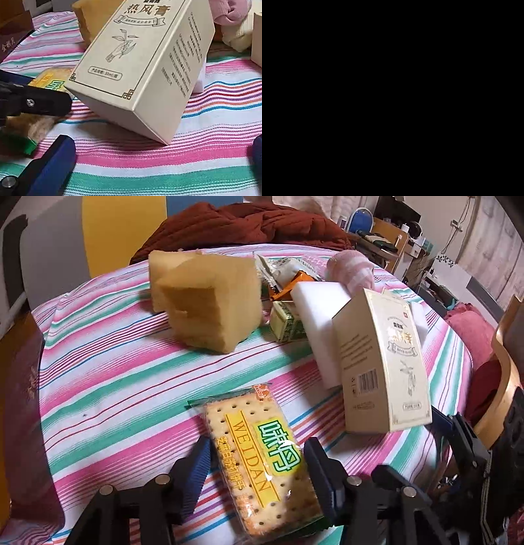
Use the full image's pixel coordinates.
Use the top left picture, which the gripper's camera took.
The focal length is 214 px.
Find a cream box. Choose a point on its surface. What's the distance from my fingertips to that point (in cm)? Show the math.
Where the fingertips would meet: pixel (164, 131), depth: about 12.9 cm
Cream box: pixel (143, 52), depth: about 10.8 cm
Ahead = object depth - fingertip depth = 10.8 - 12.9 = -2.1 cm
Right of the fingertips: about -1.1 cm
Down from the fingertips: about -4.7 cm
Total distance = sqrt(ahead^2 + right^2 + down^2) = sqrt((-2.1)^2 + (-1.1)^2 + (-4.7)^2) = 5.3 cm
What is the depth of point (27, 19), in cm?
39.3
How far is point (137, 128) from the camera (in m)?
0.112
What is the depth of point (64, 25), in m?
0.415
